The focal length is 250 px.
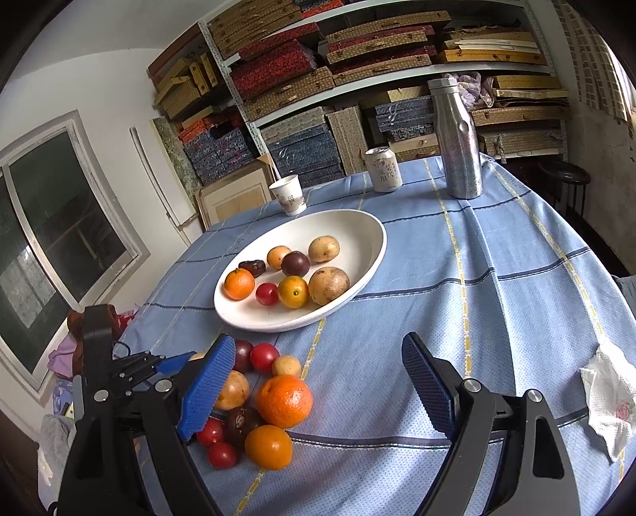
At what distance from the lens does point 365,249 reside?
0.332 meters

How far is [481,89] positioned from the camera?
2.534 ft

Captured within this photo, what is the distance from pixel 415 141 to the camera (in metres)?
1.108

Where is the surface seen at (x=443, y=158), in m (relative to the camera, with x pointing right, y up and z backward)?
(0.216, 0.197, -0.356)

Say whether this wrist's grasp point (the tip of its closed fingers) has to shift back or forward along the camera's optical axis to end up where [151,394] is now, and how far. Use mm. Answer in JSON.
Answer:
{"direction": "back", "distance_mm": 67}

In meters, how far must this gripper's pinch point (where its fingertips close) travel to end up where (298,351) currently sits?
0.131

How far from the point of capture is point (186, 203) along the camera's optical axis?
5.029 ft

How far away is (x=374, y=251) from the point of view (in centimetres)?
30.4

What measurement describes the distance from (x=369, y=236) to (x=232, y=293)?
0.687 ft

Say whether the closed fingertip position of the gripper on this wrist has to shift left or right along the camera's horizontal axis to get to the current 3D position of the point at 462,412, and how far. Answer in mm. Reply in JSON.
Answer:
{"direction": "right", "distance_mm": 46}

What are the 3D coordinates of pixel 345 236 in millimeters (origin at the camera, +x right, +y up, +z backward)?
(40, 53, -382)

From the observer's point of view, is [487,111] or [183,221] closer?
[487,111]

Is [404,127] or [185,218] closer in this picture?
[404,127]

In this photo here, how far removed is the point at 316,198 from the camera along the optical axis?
0.605 m

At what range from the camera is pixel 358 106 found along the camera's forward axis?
1196 mm

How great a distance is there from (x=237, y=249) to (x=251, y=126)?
1116 millimetres

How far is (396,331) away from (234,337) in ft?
0.675

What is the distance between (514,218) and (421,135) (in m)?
1.075

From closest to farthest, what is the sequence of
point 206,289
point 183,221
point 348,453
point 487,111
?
point 348,453 < point 206,289 < point 487,111 < point 183,221

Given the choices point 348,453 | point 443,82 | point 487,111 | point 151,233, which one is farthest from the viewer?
point 151,233

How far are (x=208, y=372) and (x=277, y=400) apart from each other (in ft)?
0.339

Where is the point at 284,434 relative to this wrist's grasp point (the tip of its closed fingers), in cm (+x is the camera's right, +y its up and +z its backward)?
(-2.8, -9.0, -2.8)

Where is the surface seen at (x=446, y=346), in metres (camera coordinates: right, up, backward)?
(0.108, -0.065, -0.182)

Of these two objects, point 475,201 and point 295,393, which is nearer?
point 295,393

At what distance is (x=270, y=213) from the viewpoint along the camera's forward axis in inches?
25.58

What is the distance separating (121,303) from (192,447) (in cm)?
131.6

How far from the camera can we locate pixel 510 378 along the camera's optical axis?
0.432 feet
